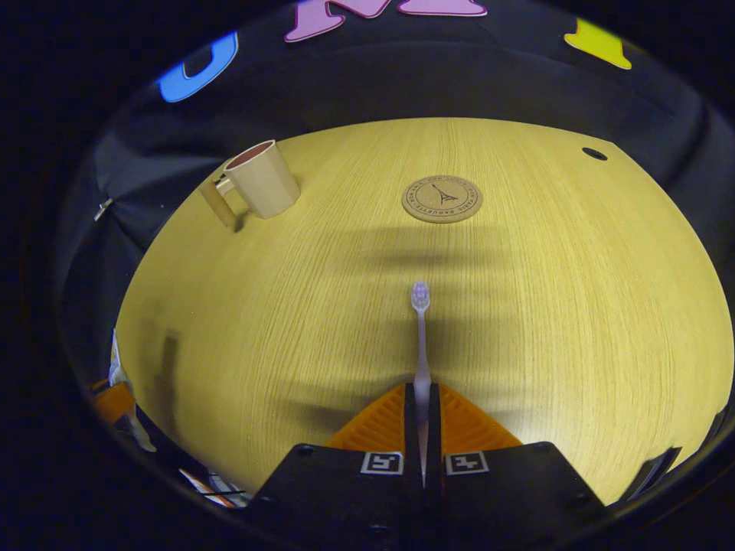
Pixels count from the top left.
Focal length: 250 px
Checking: how far is the cup @ (262, 183) from my camera right now? Roughly is fine.

27 cm or so.

the depth at the coaster @ (443, 198)? Roughly is fine.

About 25 cm.

Given the spot at (465, 133) and the spot at (535, 381), return the one farther from the camera.

I think the spot at (465, 133).

